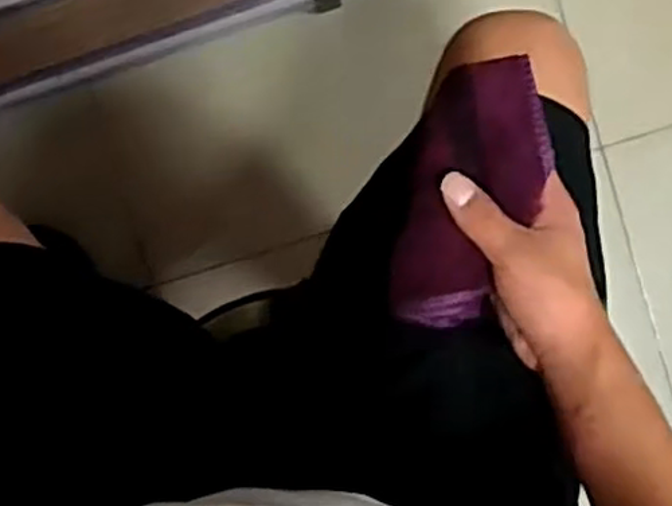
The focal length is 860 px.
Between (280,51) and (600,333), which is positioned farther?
(280,51)

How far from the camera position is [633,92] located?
44.64 inches

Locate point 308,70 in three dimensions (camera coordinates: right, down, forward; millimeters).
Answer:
(-35, -231, 1098)

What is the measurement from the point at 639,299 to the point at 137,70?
2.280ft

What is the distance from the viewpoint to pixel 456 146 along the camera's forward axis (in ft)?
1.73

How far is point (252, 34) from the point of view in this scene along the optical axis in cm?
107.3

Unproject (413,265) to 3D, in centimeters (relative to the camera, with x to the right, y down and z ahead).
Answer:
(4.8, 0.8, 53.9)

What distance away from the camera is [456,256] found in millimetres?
530

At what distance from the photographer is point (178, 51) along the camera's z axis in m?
1.07

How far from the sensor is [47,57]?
1.04 metres

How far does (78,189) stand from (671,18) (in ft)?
2.60

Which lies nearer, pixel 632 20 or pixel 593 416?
pixel 593 416

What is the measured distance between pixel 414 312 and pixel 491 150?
0.367 feet

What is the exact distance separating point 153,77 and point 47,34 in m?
0.13

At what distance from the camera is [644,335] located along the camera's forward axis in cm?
111.0

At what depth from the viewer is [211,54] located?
3.543 feet

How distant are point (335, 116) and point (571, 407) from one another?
685 mm

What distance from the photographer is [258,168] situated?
1131mm

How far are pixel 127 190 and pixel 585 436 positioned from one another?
785 mm

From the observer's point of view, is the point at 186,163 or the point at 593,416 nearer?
the point at 593,416

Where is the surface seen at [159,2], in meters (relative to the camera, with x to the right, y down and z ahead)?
(-0.212, -0.301, 1.036)
